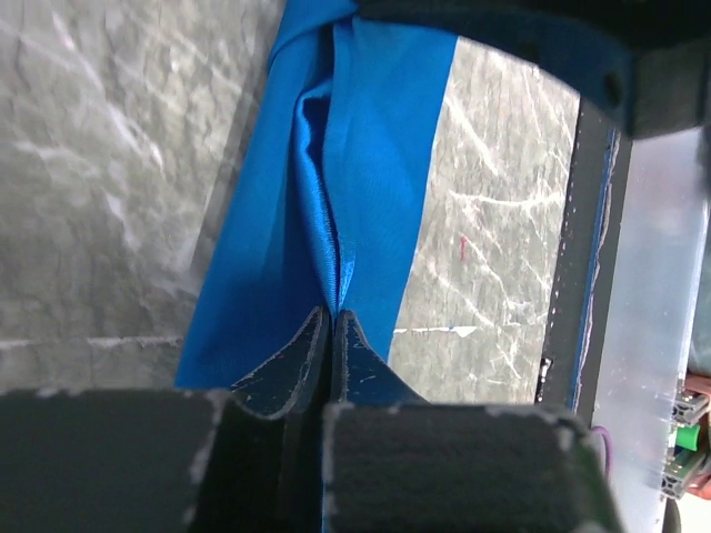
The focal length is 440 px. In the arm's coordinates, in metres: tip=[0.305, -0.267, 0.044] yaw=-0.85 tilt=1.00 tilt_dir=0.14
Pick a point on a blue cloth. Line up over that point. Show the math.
Blue cloth: pixel (322, 224)
Going straight down, the gripper lands at: (297, 309)
Offset right in the image ≈ 0.002 m
Offset up in the image ≈ 0.033 m
Image right, in the arm's axes = (cos(yaw), sin(yaw)) = (cos(-0.85), sin(-0.85)) = (0.660, -0.751)
Image up, in the arm's axes = (-sin(yaw), cos(yaw)) = (0.751, 0.660)
Move = offset right × image right + offset up × image up = 0.002 × (0.660, -0.751) + 0.033 × (0.751, 0.660) = (0.026, 0.020) m
New position = tip + move = (0.305, -0.267) + (0.026, 0.020) = (0.331, -0.247) m
Distance to move = √(0.026² + 0.020²) = 0.033 m
Already lined up (within 0.02 m)? 0.033 ≥ 0.02, so no
